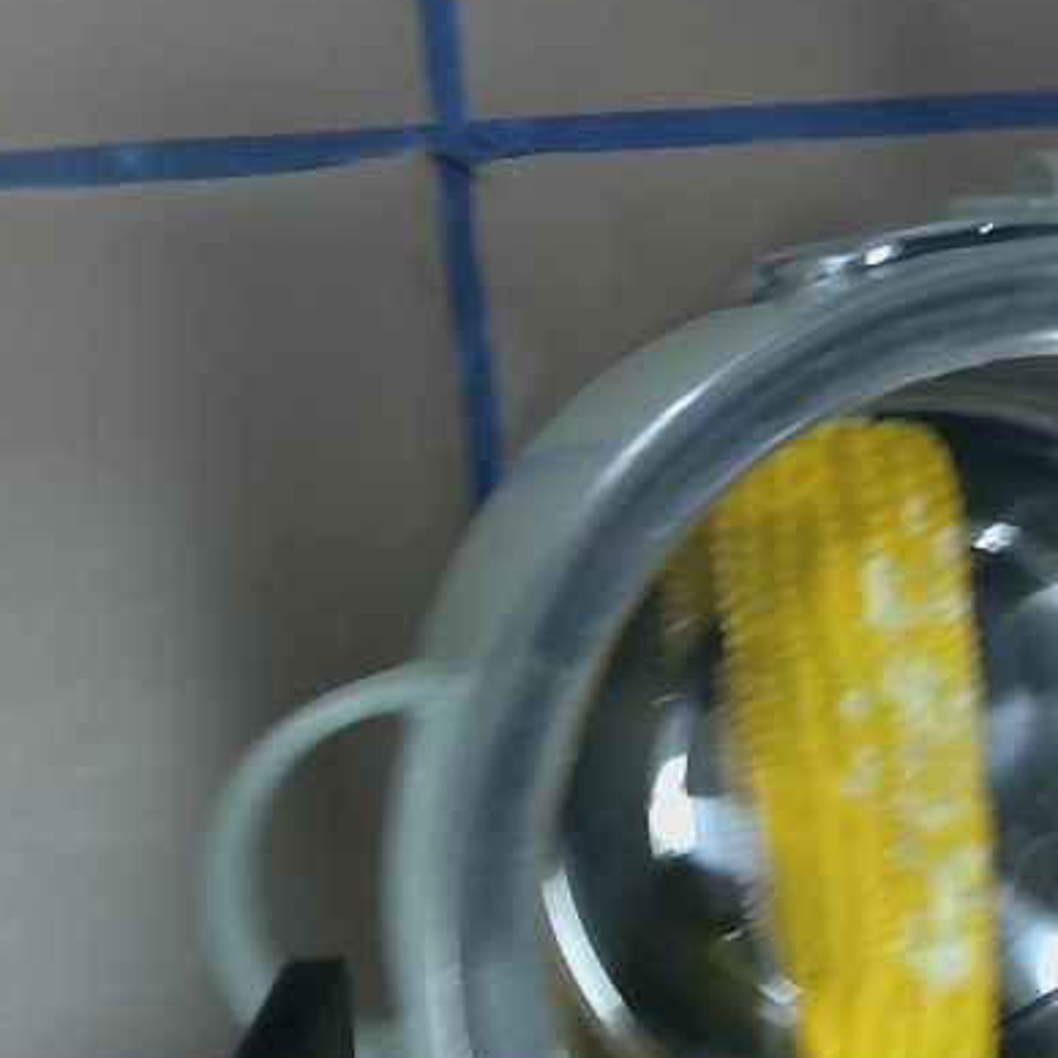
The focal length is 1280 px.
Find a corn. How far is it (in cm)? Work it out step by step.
Location: (835, 552)
Endpoints: (756, 815), (981, 791)
Apparent span = √((981 − 756)² + (815 − 791)²) = 226 px
Actual span ≈ 4.9 cm
Depth = focal length × actual span ÷ apparent span = 1280 × 4.9 ÷ 226 = 27.8 cm
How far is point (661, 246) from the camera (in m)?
0.33
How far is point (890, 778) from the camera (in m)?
0.27
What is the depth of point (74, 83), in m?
0.30
